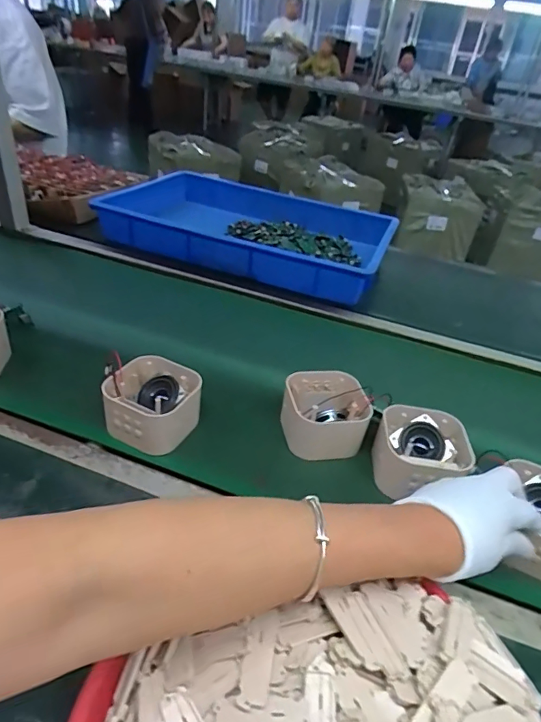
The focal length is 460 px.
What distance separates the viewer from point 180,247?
0.838 meters

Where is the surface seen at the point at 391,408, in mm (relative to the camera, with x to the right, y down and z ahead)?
(134, 53, 509)

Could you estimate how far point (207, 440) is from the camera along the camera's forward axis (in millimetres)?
544

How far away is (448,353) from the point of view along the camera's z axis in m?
0.717

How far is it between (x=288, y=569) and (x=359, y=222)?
0.887 metres

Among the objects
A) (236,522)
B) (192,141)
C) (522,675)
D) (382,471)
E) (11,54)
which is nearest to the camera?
(236,522)

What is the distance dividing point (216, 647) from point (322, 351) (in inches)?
20.78

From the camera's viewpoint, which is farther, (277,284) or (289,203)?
(289,203)

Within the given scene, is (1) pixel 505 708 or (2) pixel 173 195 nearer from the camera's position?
(1) pixel 505 708

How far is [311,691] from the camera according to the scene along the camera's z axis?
0.949 ft

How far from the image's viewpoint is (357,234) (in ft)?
3.366

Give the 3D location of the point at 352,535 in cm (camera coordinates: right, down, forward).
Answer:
(5.5, 11.8, 31.0)

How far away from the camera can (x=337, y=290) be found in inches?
31.49

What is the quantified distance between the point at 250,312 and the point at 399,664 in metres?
0.600

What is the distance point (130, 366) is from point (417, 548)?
0.347 m

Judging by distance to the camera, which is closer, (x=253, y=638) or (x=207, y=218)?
(x=253, y=638)

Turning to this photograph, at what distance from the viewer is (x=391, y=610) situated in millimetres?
330

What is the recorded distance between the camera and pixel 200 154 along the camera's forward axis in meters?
2.667

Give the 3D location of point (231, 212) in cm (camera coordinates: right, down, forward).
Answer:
(-9.2, -35.3, 109.2)

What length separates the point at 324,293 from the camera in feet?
2.655

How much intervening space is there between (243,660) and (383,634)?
96 millimetres

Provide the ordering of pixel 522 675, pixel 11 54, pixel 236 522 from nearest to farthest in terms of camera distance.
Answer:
pixel 236 522, pixel 522 675, pixel 11 54

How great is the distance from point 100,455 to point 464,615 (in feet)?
1.174
